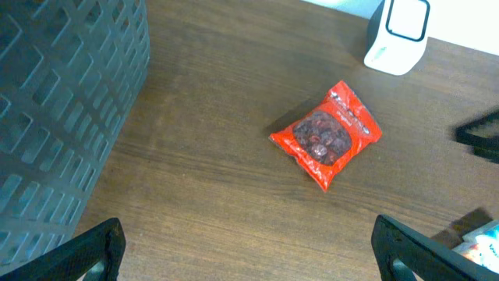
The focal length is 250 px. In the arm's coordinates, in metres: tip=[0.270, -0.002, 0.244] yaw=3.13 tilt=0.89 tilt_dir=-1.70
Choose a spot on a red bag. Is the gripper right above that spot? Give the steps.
Red bag: at (324, 139)
Going straight down, the gripper lands at: (219, 248)
Offset right in the picture ~ 0.146 m
Offset up in the picture ~ 0.154 m
Picture right, in the arm's axes = (cos(yaw), sin(yaw)) = (cos(3.13), sin(3.13)) = (-1.000, 0.012)
Picture up, in the arm's axes = (-sin(yaw), cos(yaw)) = (-0.012, -1.000)
Move = offset right * picture right + offset up * picture up = 0.146 * (-1.000, 0.012) + 0.154 * (-0.012, -1.000) = (-0.148, -0.152) m
Goal = tip + move = (0.270, -0.002) + (-0.148, -0.152) = (0.122, -0.154) m
Distance to move = sqrt((-0.148)**2 + (-0.152)**2) = 0.212 m
Lined up (within 0.02 m)? 0.212 >= 0.02, so no
